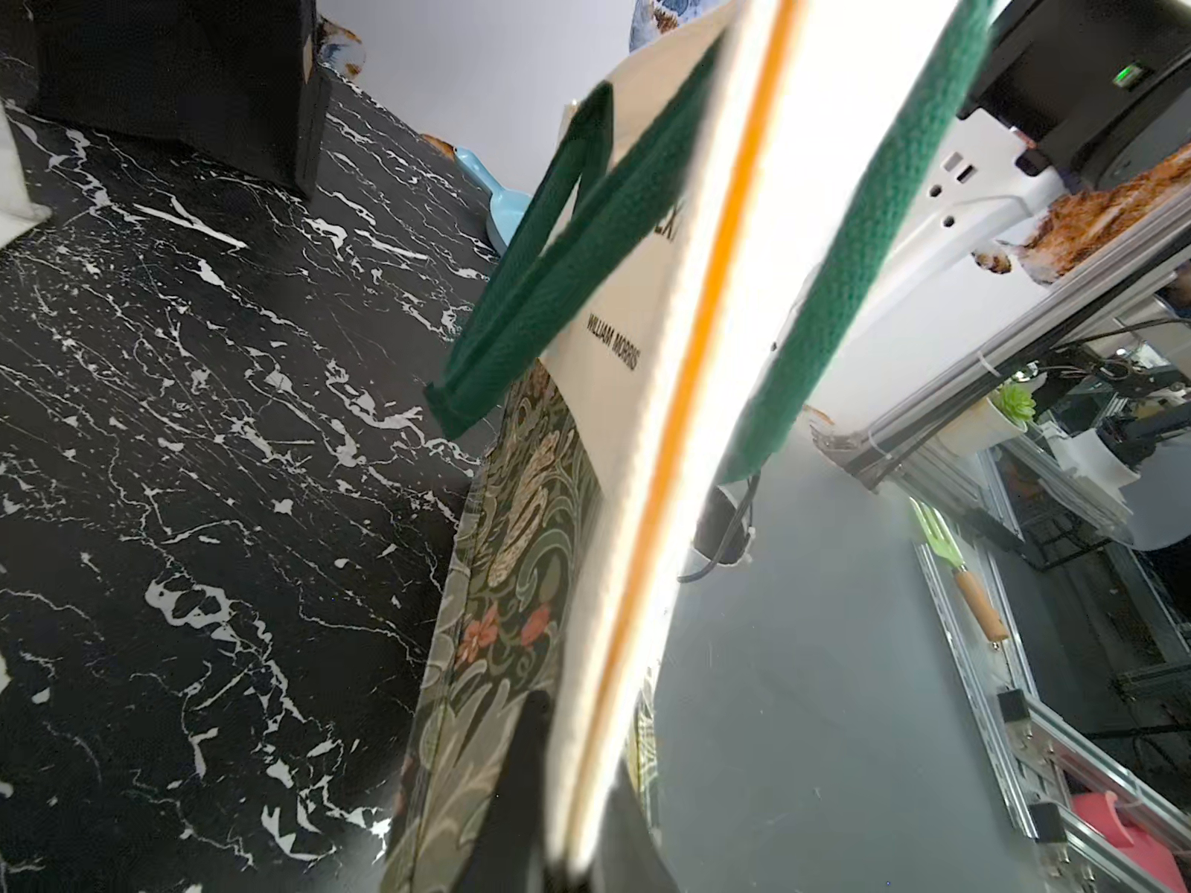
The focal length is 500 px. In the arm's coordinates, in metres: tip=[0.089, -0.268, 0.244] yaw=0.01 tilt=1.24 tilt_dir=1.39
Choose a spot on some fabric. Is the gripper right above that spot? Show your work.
Fabric: pixel (534, 500)
Going straight down, the gripper lands at: (351, 834)
Offset right in the image ~ 0.013 m
Offset up in the image ~ 0.081 m
Image right, in the arm's axes = (cos(yaw), sin(yaw)) = (cos(0.01), sin(0.01)) = (1.000, 0.010)
Image up, in the arm's axes = (-sin(yaw), cos(yaw)) = (-0.010, 1.000)
Move = offset right * image right + offset up * image up = 0.013 * (1.000, 0.010) + 0.081 * (-0.010, 1.000) = (0.012, 0.081) m
Goal = tip + move = (0.089, -0.268) + (0.012, 0.081) = (0.101, -0.187) m
Length of the move = sqrt(0.012**2 + 0.081**2) = 0.082 m
Lined up (within 0.02 m)? 0.082 >= 0.02, so no
